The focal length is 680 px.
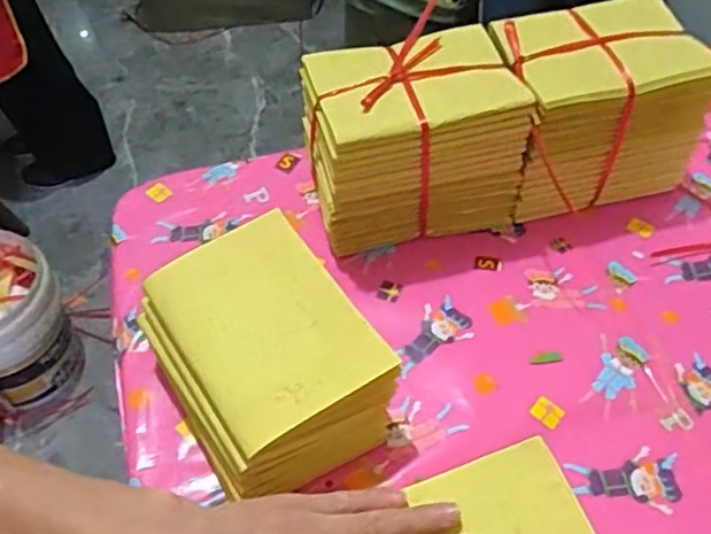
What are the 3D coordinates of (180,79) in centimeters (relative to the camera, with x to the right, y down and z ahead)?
(-49.2, -52.8, 192.4)

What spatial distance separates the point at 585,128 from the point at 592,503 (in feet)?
0.922

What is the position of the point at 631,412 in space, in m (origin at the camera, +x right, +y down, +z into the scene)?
(0.201, 0.106, 0.499)

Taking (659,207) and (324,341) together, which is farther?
(659,207)

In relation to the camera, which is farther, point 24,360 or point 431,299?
point 24,360

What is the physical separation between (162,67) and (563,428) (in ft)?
5.827

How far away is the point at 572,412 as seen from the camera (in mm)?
500

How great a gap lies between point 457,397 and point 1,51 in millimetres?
1271

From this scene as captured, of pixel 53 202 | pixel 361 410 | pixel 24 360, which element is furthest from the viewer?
pixel 53 202

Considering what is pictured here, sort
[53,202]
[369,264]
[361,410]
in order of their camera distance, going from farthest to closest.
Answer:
[53,202]
[369,264]
[361,410]

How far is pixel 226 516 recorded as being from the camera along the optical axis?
36.1cm

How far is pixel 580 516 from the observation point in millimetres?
379

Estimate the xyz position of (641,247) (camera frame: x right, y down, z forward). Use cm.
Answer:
(24.8, -1.7, 59.3)

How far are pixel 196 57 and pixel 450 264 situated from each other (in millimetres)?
1620

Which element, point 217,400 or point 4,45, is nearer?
point 217,400

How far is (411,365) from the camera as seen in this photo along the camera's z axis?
0.527 m

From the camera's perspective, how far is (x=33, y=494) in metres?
0.337

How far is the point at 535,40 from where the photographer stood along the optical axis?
582 millimetres

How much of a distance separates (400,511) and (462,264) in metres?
0.255

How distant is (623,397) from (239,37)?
1793mm

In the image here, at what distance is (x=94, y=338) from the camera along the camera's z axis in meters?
1.455

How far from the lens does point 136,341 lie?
0.544 m

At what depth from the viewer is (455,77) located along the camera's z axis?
20.71 inches
